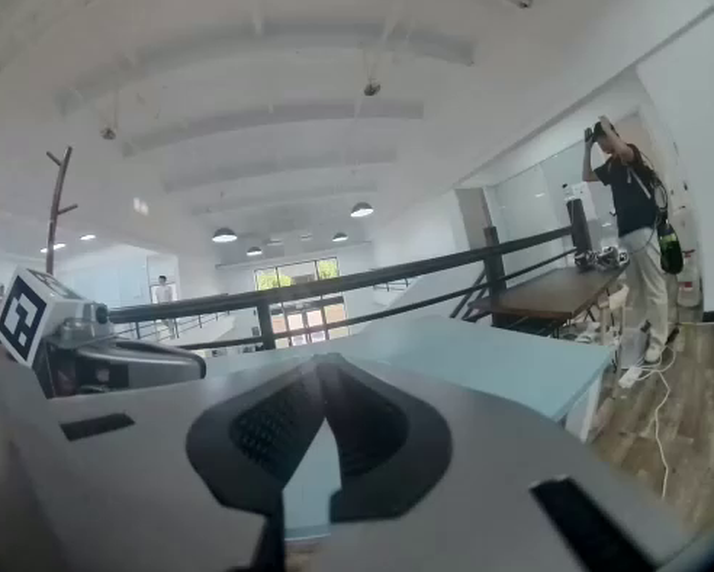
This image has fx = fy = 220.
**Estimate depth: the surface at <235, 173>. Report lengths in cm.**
362.6 cm

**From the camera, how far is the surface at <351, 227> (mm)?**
6684 mm

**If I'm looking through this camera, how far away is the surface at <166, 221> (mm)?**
3825 mm

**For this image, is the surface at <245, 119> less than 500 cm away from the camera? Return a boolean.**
True

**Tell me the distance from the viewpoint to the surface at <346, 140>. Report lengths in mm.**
3626 mm

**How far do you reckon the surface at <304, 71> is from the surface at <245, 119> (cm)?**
122.8 cm

